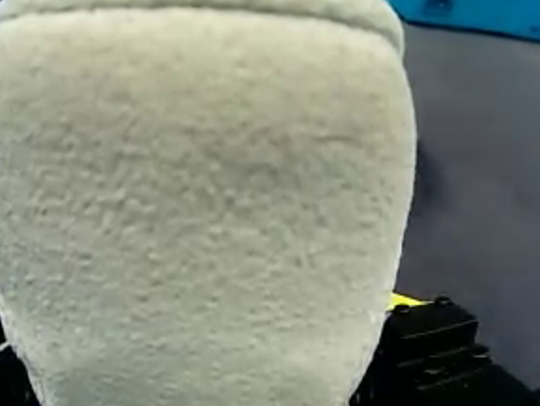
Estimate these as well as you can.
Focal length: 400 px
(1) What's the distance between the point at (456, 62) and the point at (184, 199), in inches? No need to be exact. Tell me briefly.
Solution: As the crow flies, the point at (456, 62) to the point at (184, 199) is 15 in.
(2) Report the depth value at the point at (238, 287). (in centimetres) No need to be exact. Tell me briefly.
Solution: In this image, the depth of the point at (238, 287) is roughly 5 cm.
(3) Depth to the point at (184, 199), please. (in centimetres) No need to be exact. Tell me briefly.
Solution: Along the camera's viewing axis, the point at (184, 199) is 5 cm out.
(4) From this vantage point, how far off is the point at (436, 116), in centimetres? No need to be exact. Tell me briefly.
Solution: The distance between the lens and the point at (436, 116) is 26 cm.
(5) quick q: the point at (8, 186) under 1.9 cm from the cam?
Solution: no
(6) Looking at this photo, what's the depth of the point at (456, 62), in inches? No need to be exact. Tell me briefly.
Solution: Seen from the camera, the point at (456, 62) lies at a depth of 13 in.
